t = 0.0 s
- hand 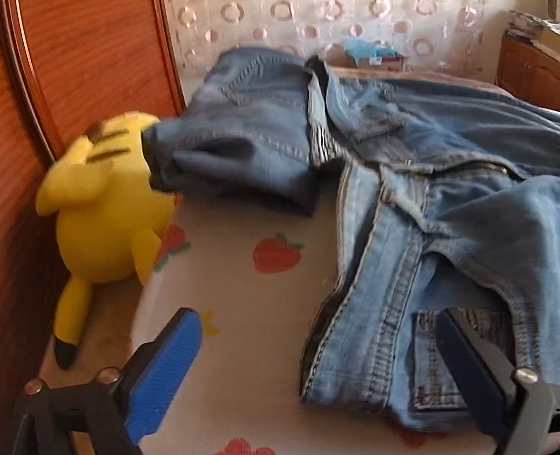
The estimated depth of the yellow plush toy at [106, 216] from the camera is 0.409 meters.
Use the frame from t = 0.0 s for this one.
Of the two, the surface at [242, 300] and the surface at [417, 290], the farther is the surface at [242, 300].
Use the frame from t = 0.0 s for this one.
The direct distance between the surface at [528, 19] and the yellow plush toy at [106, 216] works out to 2.332 meters.
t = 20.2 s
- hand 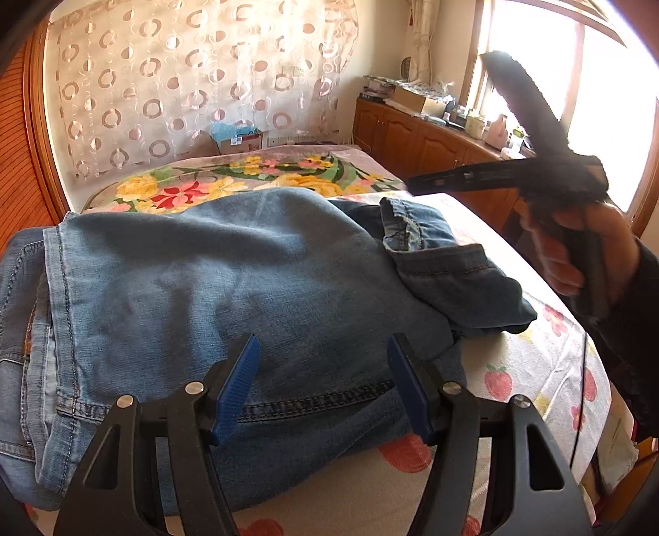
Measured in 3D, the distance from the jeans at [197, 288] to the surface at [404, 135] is 1.718 meters.
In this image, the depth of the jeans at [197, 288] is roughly 0.154 meters.
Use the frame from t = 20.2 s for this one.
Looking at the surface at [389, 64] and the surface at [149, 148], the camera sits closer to the surface at [149, 148].
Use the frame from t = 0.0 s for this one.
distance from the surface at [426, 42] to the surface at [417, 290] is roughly 2.081 meters
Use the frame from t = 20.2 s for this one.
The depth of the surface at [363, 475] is 0.119 meters.
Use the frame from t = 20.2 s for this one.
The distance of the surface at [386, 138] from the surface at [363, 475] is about 1.917 meters.
